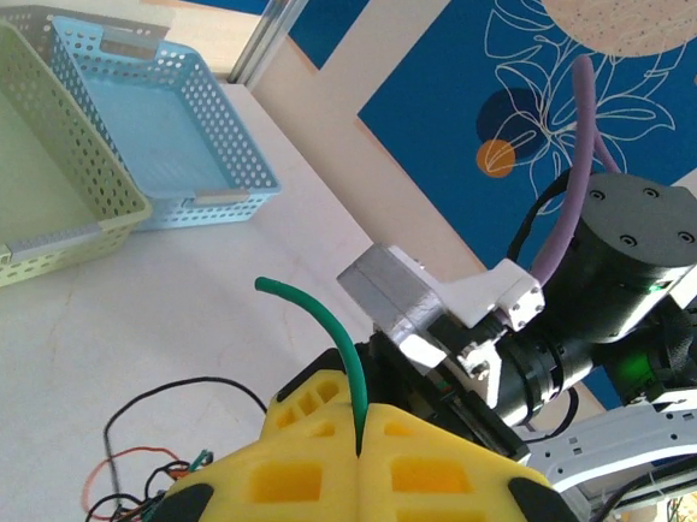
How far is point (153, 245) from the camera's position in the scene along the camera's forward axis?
22.54 inches

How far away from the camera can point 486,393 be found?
204 mm

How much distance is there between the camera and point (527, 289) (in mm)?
167

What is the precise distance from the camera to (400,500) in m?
0.060

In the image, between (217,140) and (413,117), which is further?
(413,117)

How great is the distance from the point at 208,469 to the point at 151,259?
1.760 feet

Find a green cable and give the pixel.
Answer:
(330, 328)

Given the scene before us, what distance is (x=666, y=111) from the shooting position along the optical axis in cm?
61.5

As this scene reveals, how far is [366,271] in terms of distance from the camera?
181mm

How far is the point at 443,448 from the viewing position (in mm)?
73

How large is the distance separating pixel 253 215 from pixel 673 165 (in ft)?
1.943

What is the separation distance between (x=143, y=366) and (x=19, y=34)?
0.399 metres

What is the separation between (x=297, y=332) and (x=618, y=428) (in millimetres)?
380

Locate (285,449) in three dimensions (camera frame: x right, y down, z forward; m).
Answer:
(-0.010, 0.029, 0.074)

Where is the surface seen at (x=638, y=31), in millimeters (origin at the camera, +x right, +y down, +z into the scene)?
(381, -301, 607)

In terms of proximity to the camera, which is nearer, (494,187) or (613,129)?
(613,129)

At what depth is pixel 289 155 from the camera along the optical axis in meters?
0.873

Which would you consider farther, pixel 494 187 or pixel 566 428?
pixel 494 187
